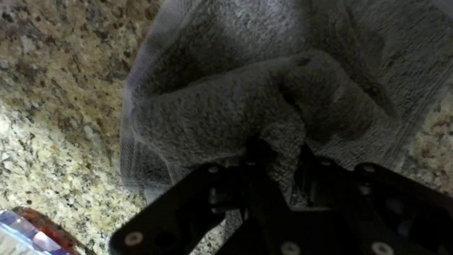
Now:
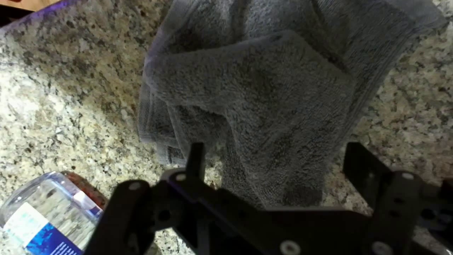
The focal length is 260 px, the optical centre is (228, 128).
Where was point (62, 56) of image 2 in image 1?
[1, 61]
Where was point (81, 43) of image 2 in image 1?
[24, 42]
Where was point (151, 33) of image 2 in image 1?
[116, 25]
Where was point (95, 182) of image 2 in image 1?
[58, 219]
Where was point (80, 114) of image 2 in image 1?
[32, 135]
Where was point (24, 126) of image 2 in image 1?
out of view
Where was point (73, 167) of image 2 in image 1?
[28, 201]
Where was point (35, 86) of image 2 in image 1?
out of view
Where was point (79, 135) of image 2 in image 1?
[32, 161]
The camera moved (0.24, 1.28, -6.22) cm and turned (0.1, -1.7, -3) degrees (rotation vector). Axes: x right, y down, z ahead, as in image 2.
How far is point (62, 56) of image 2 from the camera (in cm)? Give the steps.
In image 1: (1, 61)
Lens distortion: small
Corrected for the turn = (1, 61) rotated by (-0.1, 1.7, 3) degrees = (18, 52)
Parallax in x = 18 - 62 = -44 px
Pixels from centre = 18 - 228 = -210 px
Depth = (focal length * move right - pixels from centre * move ahead) / parallax = (260 * 0.24 - (-210) * (-6.22)) / (-44) = (62.4 - 1306.2) / (-44) = -1243.8 / (-44) = 28.3 cm
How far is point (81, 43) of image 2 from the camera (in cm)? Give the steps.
In image 1: (24, 42)
Lens distortion: small
Corrected for the turn = (24, 42) rotated by (-0.1, 1.7, 3) degrees = (41, 34)
Parallax in x = 41 - 81 = -40 px
Pixels from centre = 41 - 228 = -187 px
Depth = (focal length * move right - pixels from centre * move ahead) / parallax = (260 * 0.24 - (-187) * (-6.22)) / (-40) = (62.4 - 1163.14) / (-40) = -1100.74 / (-40) = 27.5 cm
